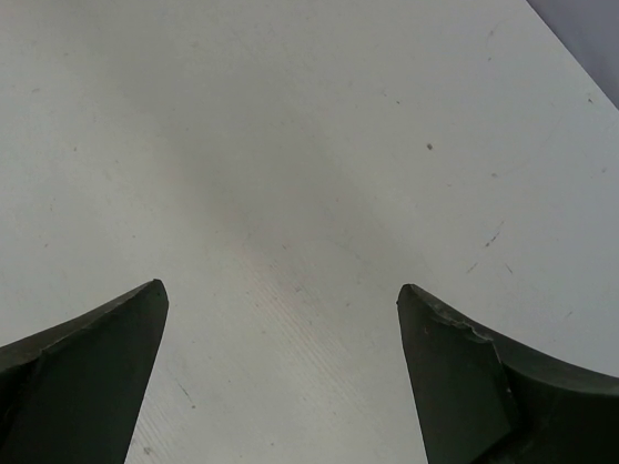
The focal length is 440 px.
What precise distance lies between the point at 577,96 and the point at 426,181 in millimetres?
215

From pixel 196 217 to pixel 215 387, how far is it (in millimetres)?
149

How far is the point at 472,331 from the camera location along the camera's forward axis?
99 mm

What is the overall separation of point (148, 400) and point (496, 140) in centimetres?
41.7

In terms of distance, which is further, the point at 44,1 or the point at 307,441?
the point at 44,1

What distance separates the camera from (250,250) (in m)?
0.390

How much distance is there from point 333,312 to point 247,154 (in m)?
0.166

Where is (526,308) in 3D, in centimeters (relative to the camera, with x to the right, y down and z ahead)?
(21.0, 7.4, 42.2)

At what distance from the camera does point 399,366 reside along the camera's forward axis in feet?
1.275

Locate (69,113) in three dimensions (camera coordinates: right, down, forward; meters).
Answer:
(-0.219, -0.107, 0.390)

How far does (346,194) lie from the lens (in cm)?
41.7

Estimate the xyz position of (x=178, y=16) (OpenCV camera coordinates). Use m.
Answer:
(-0.130, -0.213, 0.429)

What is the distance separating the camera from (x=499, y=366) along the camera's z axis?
0.258 feet

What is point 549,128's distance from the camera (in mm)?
473

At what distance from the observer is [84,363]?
0.092 meters

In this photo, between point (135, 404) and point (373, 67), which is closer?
point (135, 404)

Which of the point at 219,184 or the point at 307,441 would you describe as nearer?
the point at 307,441

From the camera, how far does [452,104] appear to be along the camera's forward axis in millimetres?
459

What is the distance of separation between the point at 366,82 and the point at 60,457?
0.429 meters

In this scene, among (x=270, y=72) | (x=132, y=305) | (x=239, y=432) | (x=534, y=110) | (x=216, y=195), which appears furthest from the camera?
(x=534, y=110)

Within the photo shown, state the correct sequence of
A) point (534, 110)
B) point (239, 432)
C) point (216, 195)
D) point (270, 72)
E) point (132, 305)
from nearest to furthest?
point (132, 305) < point (239, 432) < point (216, 195) < point (270, 72) < point (534, 110)

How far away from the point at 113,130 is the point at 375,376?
325 millimetres

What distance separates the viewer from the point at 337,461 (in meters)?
0.361
